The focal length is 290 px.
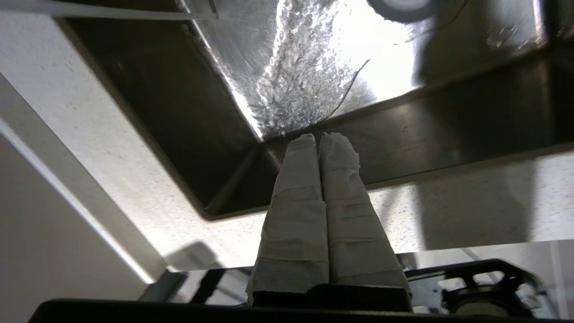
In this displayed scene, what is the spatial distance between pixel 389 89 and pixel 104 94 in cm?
40.2

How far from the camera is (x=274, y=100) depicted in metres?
0.522

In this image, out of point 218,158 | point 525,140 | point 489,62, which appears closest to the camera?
point 525,140

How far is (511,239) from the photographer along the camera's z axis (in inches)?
11.54

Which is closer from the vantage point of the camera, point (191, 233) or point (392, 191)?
point (392, 191)

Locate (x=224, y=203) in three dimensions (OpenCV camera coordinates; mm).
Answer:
(-99, 65, 457)

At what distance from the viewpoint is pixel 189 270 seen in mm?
525

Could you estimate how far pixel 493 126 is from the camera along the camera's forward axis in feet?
0.995

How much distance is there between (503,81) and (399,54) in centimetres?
13.7

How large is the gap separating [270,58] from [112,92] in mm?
243

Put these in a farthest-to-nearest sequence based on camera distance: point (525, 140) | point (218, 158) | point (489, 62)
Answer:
point (218, 158) > point (489, 62) > point (525, 140)

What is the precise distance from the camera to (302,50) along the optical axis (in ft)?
1.524

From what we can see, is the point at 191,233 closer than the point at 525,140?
No

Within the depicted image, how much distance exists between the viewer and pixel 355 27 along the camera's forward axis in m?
0.426

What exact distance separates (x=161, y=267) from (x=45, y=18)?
0.412m

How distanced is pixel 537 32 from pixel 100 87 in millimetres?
548

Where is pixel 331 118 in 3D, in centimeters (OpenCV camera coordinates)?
(7.5, -7.7, 50.2)

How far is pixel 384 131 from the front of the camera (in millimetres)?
402

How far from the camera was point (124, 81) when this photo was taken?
0.392 m

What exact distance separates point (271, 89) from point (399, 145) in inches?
9.94

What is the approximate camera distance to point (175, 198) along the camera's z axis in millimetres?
431

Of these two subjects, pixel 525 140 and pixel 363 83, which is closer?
pixel 525 140

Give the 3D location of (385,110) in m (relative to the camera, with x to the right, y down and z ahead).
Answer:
(0.154, -0.083, 0.456)
